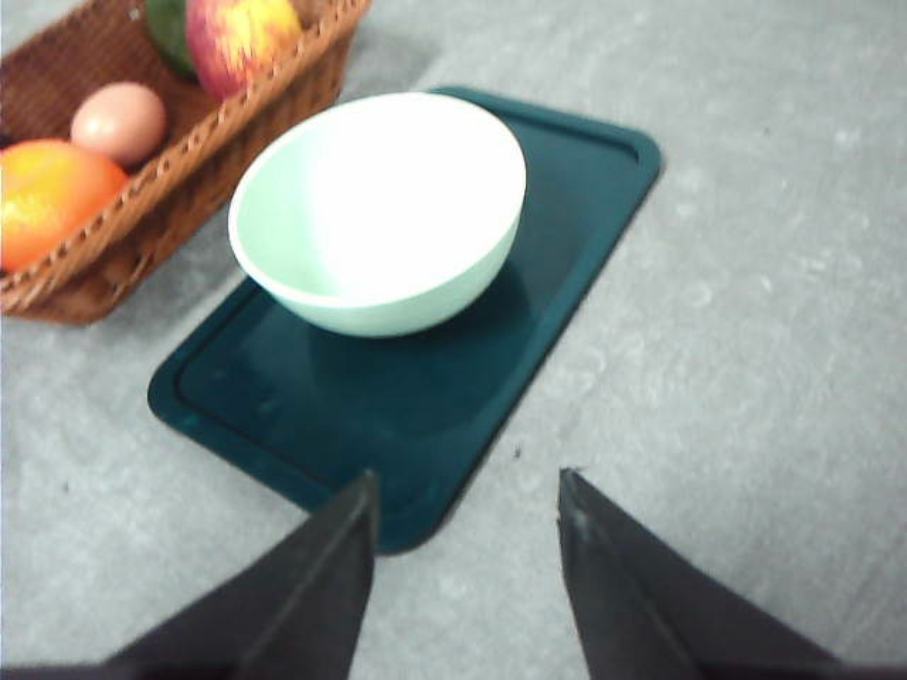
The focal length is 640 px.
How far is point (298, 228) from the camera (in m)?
0.32
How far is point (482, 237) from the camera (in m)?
0.32
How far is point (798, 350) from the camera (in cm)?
28.4
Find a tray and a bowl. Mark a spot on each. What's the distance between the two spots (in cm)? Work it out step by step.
Tray: pixel (427, 411), depth ≈ 28.7 cm
Bowl: pixel (376, 213), depth ≈ 34.2 cm
Difference in the image plane ≈ 10.4 cm
Depth difference = 34.2 - 28.7 = 5.5 cm
Distance = √(difference in the image plane² + depth difference²) = √(10.4² + 5.5²) = 11.8 cm
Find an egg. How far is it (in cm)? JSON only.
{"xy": [121, 119], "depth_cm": 37.4}
